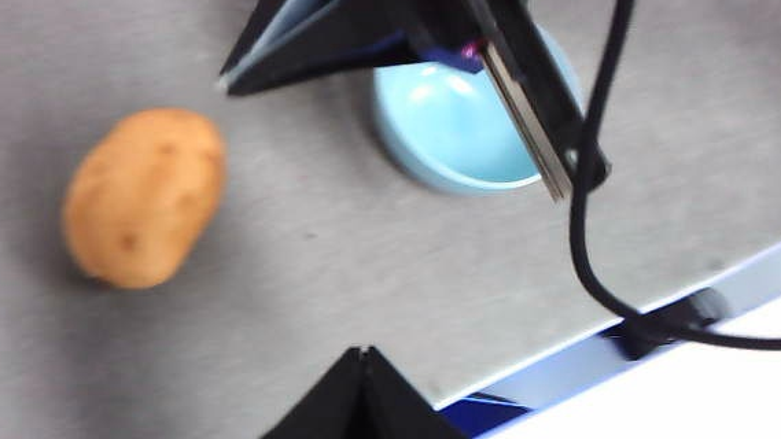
**Question:** What's the spacing between the jaw tips and the blue bowl at <461, 133>? Roughly is fine.
**Answer:** The fingertips are 299 mm from the blue bowl at <461, 133>.

**Question:** Where in the image do you see an orange-brown potato, and how far from the camera (in mm)?
**Answer:** <143, 196>, 276 mm

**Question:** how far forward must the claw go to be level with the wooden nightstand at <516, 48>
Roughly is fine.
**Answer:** I'd need a view that shows the wooden nightstand, and this one doesn't.

